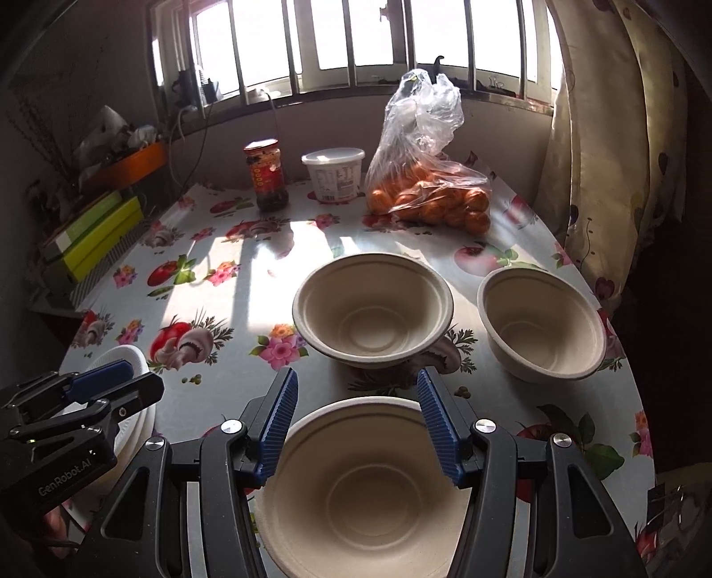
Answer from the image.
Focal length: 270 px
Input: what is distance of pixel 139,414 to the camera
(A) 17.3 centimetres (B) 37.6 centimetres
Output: (A)
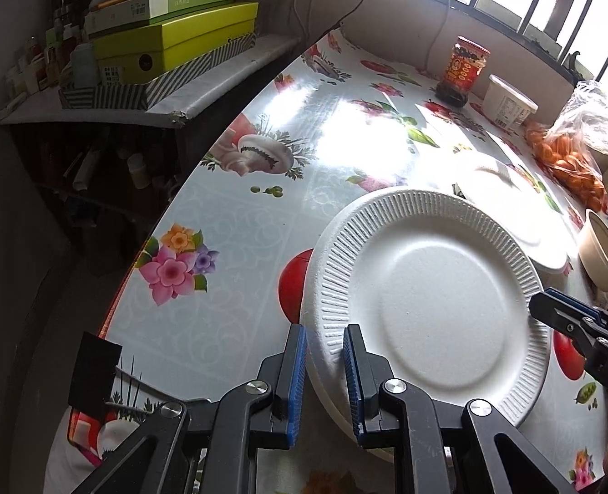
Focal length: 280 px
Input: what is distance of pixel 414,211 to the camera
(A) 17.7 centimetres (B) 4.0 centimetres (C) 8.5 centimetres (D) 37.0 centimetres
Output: (A)
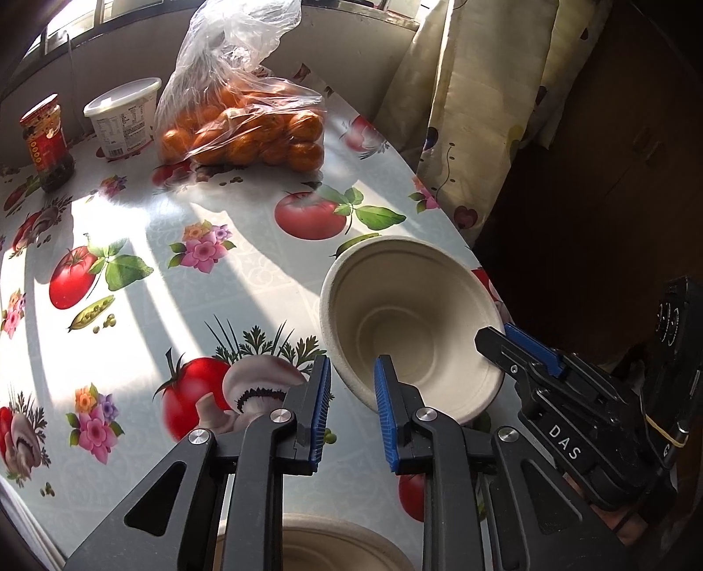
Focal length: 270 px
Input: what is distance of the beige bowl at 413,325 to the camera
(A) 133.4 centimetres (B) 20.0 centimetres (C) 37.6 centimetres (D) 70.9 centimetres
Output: (B)
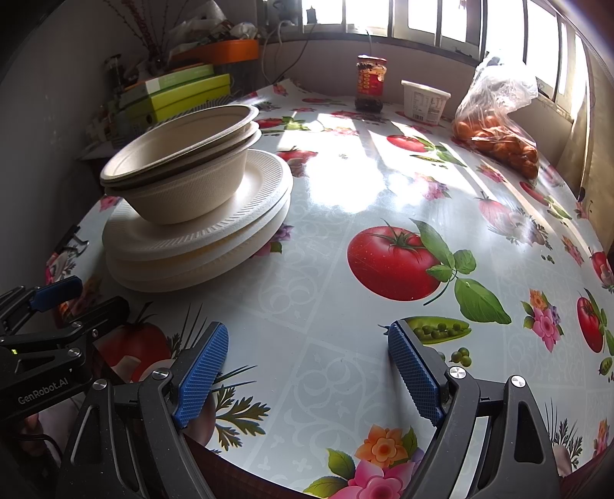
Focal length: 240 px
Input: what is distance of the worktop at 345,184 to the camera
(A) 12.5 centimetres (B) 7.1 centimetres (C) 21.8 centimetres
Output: (C)
